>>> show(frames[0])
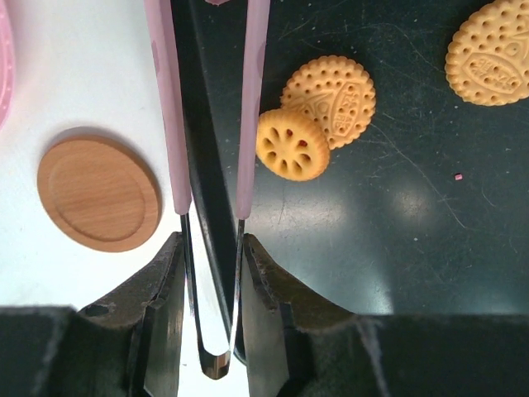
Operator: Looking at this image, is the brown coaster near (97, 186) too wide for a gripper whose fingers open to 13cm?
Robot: no
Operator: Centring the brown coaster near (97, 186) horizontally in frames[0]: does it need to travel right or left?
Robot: right
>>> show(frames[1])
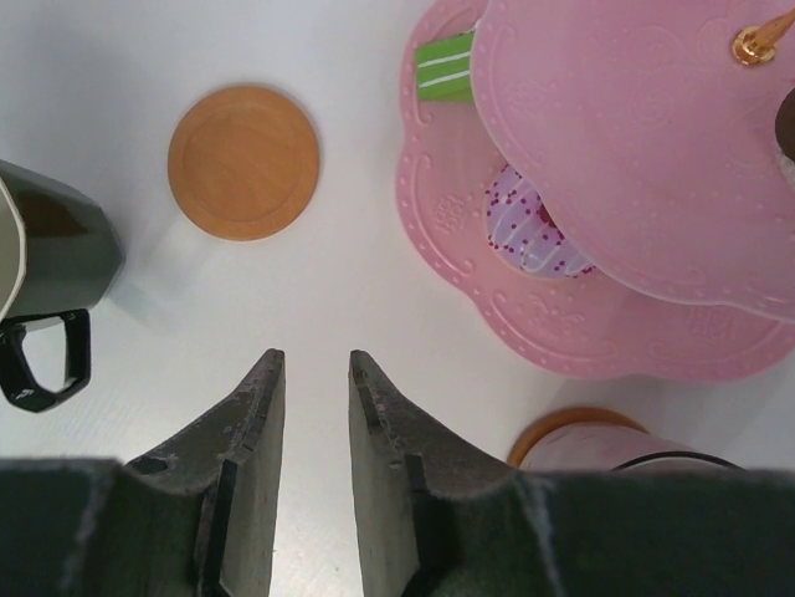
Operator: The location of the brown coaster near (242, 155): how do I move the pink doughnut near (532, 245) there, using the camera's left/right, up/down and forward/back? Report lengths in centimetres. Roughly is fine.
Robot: left: 15cm, then up: 6cm, then forward: 5cm
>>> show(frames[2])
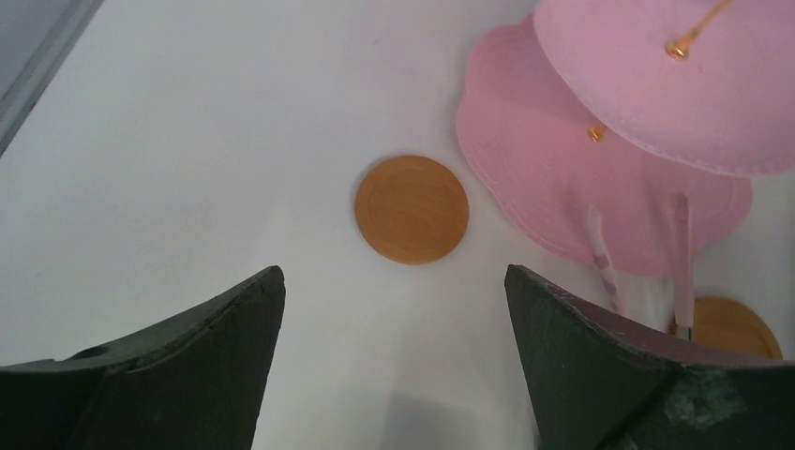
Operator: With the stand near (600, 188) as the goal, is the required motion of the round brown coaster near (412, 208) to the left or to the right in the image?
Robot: right
